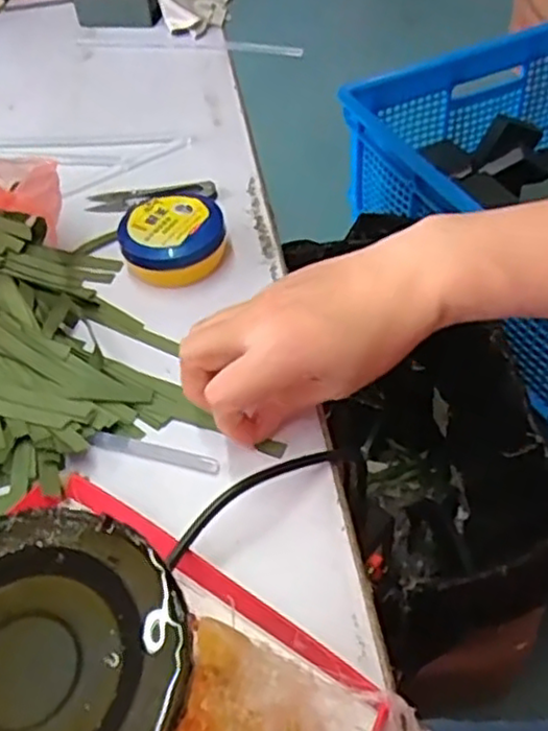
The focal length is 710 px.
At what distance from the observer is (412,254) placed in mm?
349

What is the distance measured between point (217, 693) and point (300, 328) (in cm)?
16.3

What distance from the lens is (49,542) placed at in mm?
277

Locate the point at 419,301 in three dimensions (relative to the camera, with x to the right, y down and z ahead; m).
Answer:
(0.070, -0.031, 0.345)

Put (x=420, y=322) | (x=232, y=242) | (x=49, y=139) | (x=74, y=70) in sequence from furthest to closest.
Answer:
1. (x=74, y=70)
2. (x=49, y=139)
3. (x=232, y=242)
4. (x=420, y=322)

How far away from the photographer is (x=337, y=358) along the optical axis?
0.350 m

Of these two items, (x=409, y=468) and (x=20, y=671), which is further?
(x=409, y=468)

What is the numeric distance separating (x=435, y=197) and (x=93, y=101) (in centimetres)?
46.4

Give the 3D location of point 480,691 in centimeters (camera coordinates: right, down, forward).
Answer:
(28.9, 45.6, 102.2)

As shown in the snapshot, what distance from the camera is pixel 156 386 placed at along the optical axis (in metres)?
0.428

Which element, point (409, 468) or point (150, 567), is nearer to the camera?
point (150, 567)

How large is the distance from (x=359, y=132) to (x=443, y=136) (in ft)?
0.725

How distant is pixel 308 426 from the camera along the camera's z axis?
1.328 feet

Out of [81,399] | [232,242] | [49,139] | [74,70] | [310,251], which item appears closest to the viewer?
[81,399]

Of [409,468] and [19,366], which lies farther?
[409,468]

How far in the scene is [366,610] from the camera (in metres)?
0.331

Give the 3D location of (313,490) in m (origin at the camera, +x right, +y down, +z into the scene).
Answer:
(0.021, 0.065, 0.376)

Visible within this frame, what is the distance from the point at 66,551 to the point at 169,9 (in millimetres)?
651

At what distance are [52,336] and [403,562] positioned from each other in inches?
26.98

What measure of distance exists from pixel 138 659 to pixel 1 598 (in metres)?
0.061

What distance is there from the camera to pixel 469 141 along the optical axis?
122.5 cm

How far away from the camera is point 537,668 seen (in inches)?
41.95

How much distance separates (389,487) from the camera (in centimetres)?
107.0
